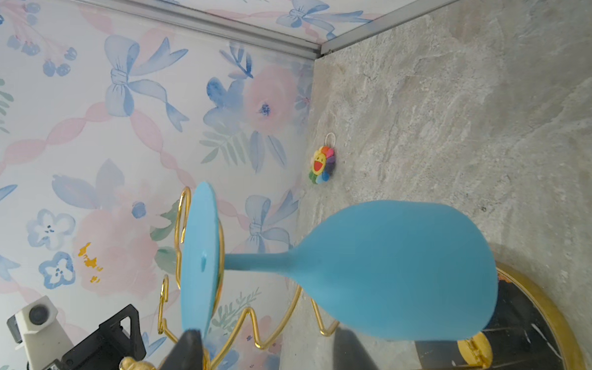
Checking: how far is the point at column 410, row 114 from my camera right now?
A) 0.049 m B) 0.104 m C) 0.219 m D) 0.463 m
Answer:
D
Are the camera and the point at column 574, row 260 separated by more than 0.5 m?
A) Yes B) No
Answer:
B
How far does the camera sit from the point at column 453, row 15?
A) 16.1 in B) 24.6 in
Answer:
A
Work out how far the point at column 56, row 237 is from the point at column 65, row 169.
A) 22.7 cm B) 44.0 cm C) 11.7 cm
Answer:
C
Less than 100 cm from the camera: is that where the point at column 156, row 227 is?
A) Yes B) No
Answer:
A
